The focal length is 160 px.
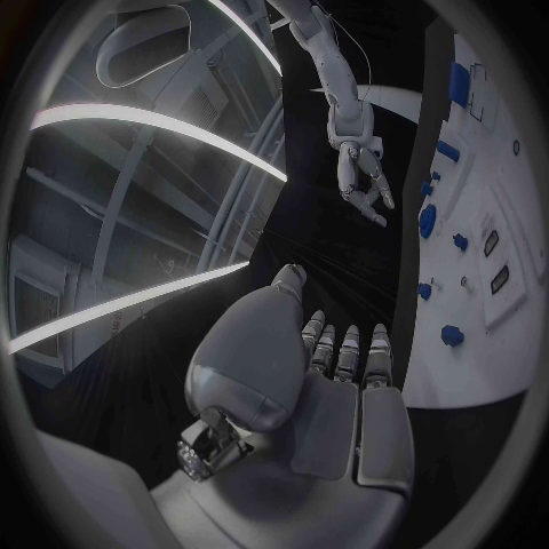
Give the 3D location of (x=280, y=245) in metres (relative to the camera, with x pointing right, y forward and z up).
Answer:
(0.043, 1.460, 0.230)

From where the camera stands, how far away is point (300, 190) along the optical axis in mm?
1611

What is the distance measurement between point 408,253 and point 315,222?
1.106 metres

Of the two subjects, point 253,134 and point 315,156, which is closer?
point 315,156

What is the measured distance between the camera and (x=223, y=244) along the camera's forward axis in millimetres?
2247

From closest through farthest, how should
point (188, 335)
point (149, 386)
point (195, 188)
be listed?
point (149, 386) < point (188, 335) < point (195, 188)

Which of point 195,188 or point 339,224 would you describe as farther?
point 195,188

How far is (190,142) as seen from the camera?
5.620ft

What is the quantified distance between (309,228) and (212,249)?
1.523 metres

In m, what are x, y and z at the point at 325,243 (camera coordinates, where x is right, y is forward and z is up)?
(0.410, 1.237, 0.216)

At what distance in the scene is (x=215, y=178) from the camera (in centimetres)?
219.5

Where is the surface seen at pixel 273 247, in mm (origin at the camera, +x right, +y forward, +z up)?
(-23, 1492, 217)

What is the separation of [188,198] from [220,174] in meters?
0.659

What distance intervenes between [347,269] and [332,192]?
680 millimetres

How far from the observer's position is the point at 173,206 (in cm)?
176.2

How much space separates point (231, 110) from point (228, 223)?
157.8 centimetres

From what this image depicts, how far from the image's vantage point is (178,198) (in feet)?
5.868

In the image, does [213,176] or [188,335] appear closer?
[188,335]

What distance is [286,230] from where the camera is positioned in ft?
4.931

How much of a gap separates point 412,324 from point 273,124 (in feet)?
9.982

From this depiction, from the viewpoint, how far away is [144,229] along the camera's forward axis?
1626 millimetres

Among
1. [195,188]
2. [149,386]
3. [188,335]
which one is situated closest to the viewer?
[149,386]

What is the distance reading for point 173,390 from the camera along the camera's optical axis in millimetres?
511
